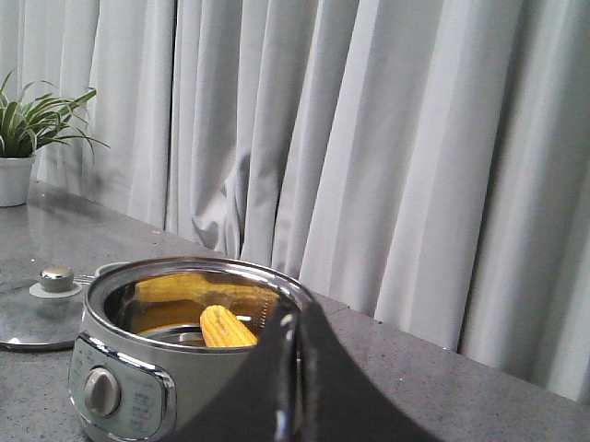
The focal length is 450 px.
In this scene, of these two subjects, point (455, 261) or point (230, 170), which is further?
point (230, 170)

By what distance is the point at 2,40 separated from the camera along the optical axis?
1454mm

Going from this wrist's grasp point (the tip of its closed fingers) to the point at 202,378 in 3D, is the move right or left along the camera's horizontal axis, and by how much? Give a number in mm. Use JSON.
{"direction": "left", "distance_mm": 78}

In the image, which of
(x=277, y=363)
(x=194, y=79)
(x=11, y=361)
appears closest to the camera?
(x=277, y=363)

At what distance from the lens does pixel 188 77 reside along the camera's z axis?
103.9cm

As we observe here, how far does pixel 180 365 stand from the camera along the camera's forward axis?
1.201ft

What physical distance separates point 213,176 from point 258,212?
183 mm

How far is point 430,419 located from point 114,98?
1.102 meters

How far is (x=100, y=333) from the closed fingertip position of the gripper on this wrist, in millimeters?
331

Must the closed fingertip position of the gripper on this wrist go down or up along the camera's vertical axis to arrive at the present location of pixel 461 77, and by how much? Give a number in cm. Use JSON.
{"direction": "up", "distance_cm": 23.0}

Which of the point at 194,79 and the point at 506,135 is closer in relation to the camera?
the point at 506,135

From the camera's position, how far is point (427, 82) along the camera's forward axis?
73.3cm

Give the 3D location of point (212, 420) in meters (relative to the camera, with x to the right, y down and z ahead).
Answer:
(-0.013, 0.031, 0.068)

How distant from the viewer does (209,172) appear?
106.8 centimetres

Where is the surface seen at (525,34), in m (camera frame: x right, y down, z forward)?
(0.330, -0.258, 0.664)

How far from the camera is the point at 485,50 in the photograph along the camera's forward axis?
0.660 meters

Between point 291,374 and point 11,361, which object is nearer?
point 291,374

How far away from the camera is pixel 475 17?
2.157ft

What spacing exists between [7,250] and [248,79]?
581 mm

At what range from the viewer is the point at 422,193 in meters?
0.732

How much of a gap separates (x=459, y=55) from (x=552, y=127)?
16.7 centimetres

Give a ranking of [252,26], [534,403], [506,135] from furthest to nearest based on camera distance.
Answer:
[252,26] → [506,135] → [534,403]

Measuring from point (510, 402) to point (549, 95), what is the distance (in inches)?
16.57

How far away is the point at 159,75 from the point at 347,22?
1.643 ft

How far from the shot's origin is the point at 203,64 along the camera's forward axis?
1004 millimetres

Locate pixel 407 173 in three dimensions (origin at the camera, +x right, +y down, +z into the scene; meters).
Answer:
(0.186, -0.065, 0.773)

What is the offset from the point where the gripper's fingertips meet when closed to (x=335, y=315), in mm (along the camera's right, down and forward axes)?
(64, 152, 681)
